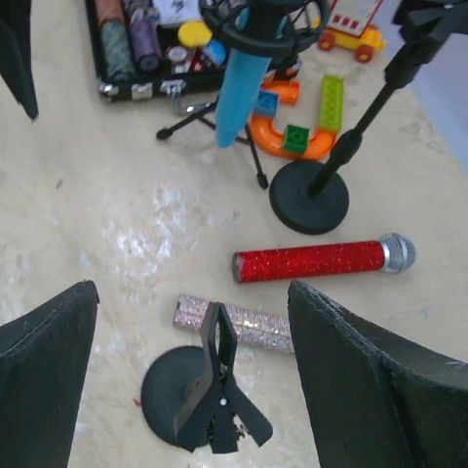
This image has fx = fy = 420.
Is the empty clip at x=218, y=390 to the gripper's left or to its right?

right

Would the gripper have to move left or right to meet the cyan-blue microphone at x=241, y=78?

right

How far past the fingertips, in the pointing direction, is the cyan-blue microphone at x=241, y=78? Round it. Write numbers in words.

twenty-six centimetres

